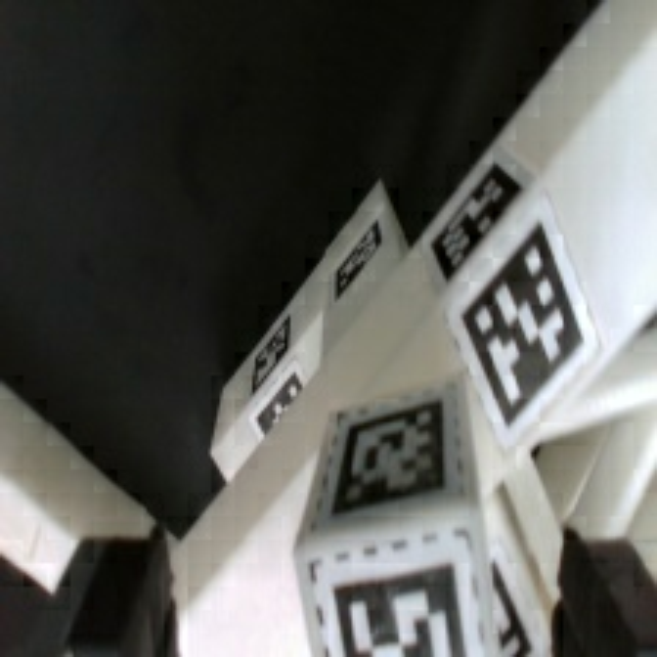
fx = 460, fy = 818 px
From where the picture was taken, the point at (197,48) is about 18.8 cm away.
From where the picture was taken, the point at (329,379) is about 13.0 cm away.
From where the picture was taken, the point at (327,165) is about 19.7 cm away.
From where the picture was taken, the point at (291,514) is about 12.1 cm away.
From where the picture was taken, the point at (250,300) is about 20.8 cm away.
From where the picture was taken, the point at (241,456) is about 19.4 cm away.
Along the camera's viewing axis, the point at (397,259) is 14.9 cm out.
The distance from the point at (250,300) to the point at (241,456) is 4.0 cm.
